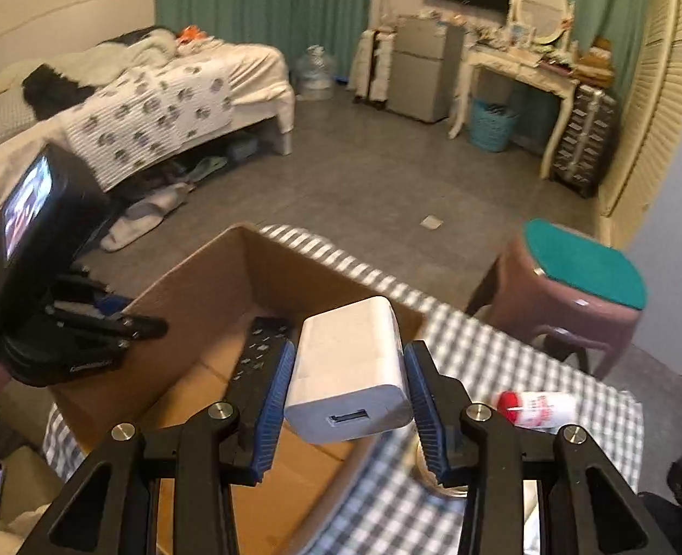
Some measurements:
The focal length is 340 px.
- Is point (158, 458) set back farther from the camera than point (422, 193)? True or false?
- false
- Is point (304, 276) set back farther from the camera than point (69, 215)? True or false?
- true
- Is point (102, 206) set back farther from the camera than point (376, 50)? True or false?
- false
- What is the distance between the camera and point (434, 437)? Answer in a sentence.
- The depth is 75 millimeters.
